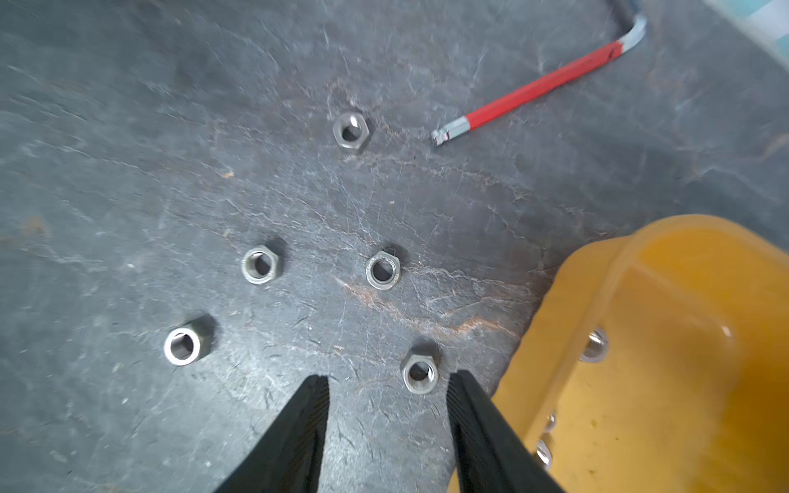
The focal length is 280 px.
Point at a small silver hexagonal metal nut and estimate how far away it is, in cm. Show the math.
Location: (261, 264)
Edges: (242, 273), (278, 257)
Size in the image = √((278 − 242)² + (273 − 257)²) = 39 px
Real size ≈ 2.6 cm
Depth = focal length × real size / size in the image = 280 × 2.6 / 39 = 18.7 cm
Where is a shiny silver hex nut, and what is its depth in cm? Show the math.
Location: (351, 132)
Edges: (342, 114), (360, 150)
Size in the image = √((360 − 342)² + (150 − 114)²) = 40 px
Real size ≈ 2.7 cm
Depth = focal length × real size / size in the image = 280 × 2.7 / 40 = 18.9 cm
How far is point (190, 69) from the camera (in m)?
0.207
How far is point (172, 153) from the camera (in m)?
0.203
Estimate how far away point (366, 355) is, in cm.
19.6
